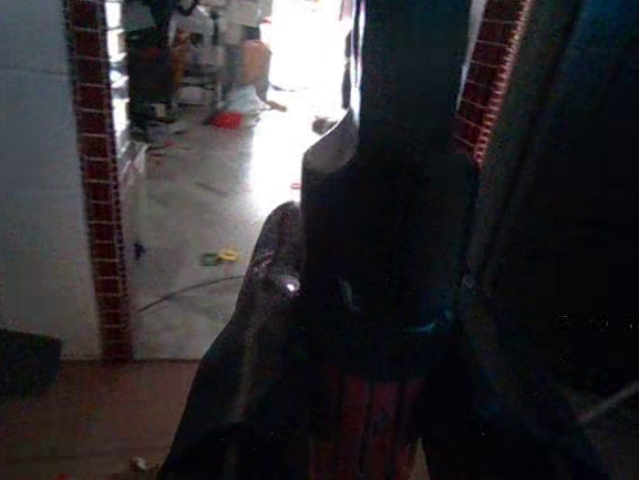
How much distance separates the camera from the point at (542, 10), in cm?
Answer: about 102.7 cm
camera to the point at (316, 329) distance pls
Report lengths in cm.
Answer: about 6.5 cm
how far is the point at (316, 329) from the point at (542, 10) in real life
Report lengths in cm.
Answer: about 121.4 cm
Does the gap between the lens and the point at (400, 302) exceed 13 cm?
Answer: nope
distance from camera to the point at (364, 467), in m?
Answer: about 0.077 m
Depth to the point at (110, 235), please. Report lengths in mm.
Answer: about 1054 mm
